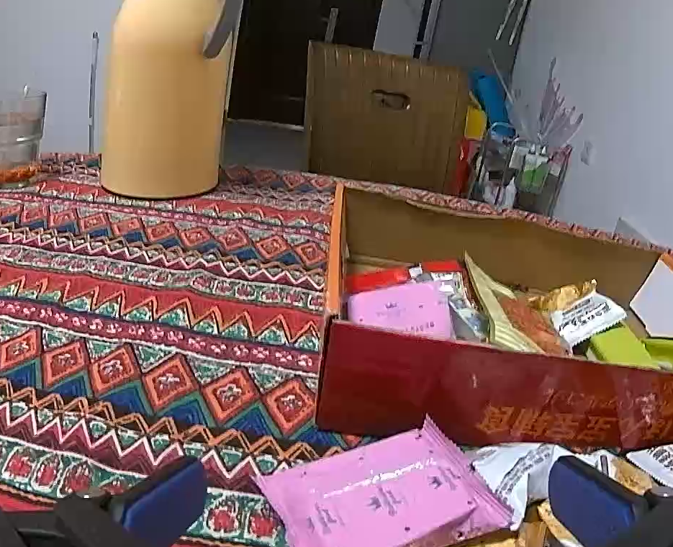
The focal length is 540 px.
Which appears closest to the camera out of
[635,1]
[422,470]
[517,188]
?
[422,470]

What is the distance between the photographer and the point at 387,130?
1189mm

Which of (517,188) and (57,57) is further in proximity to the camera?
(57,57)

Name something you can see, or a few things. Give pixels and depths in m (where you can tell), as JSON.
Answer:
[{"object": "yellow thermos jug", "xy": [168, 63], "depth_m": 0.499}, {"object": "orange cardboard box", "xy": [531, 401], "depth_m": 0.266}, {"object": "glass", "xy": [13, 135]}, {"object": "pink packet", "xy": [387, 509], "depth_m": 0.203}]

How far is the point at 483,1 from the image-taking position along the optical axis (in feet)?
8.863

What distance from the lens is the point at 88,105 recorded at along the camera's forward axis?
8.348 ft

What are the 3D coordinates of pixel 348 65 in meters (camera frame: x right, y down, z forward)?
(0.019, -0.468, 1.144)

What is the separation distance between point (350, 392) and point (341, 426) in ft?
0.080

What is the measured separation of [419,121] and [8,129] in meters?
0.906

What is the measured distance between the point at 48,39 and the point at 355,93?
85.29 inches

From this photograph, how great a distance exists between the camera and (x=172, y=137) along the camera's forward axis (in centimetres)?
53.7

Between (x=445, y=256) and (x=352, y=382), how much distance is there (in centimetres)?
24.0

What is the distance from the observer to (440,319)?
0.303 metres

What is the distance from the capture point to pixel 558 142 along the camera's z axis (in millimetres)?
2134

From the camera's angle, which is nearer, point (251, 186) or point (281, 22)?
point (251, 186)

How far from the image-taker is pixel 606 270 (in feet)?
1.553

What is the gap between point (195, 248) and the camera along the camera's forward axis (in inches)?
18.13

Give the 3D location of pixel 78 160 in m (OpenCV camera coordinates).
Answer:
(-0.348, -0.159, 0.658)
